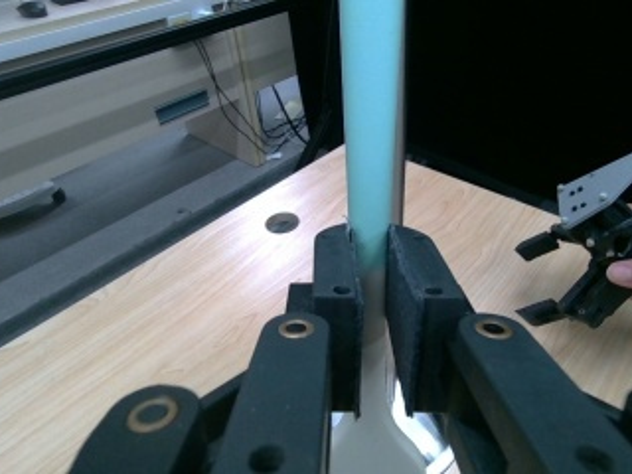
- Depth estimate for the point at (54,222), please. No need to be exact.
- 1.7 meters.
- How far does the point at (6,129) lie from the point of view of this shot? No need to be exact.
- 1.2 meters.
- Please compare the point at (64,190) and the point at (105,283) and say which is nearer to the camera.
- The point at (105,283).
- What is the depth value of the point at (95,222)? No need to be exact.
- 1.7 meters.
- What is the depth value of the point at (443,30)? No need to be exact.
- 0.9 meters.
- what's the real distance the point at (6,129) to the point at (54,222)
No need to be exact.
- 0.6 meters.
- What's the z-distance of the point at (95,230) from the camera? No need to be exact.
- 1.7 meters.
